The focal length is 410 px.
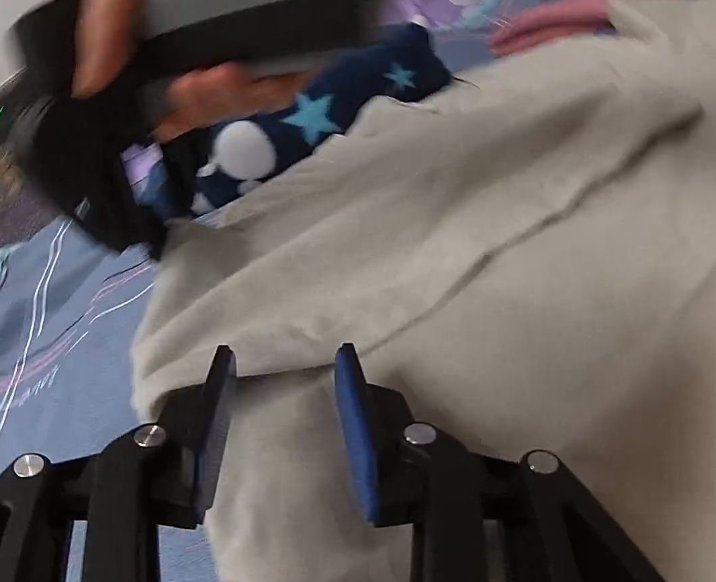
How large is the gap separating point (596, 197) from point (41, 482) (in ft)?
0.725

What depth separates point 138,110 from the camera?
0.141 meters

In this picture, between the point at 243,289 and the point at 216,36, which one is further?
the point at 243,289

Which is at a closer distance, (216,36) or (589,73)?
(216,36)

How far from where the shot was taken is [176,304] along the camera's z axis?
0.631 ft

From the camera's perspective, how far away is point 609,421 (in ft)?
0.330

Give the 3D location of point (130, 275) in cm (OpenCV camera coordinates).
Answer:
(-19.7, -1.1, 32.3)

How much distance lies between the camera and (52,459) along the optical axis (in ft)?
0.630

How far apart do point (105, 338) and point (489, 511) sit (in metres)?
0.277

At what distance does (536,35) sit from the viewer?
434 mm

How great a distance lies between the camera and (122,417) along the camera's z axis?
0.186 metres

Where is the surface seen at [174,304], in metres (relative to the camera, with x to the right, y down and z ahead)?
(-0.091, 0.008, 0.192)

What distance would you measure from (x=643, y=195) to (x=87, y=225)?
26.2 centimetres

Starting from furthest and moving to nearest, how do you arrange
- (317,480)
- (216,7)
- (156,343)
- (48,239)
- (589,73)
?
1. (48,239)
2. (589,73)
3. (156,343)
4. (317,480)
5. (216,7)

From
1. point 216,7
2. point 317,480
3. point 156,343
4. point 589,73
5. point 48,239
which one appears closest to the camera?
point 216,7

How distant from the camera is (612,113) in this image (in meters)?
0.204

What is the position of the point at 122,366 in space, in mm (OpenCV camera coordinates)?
(-141, 49, 221)

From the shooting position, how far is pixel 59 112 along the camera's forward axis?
0.120 meters

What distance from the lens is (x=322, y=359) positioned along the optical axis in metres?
0.156

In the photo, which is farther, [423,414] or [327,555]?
[423,414]

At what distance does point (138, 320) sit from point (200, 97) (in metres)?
0.184

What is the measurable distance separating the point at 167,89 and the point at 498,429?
162mm

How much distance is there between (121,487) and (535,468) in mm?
79
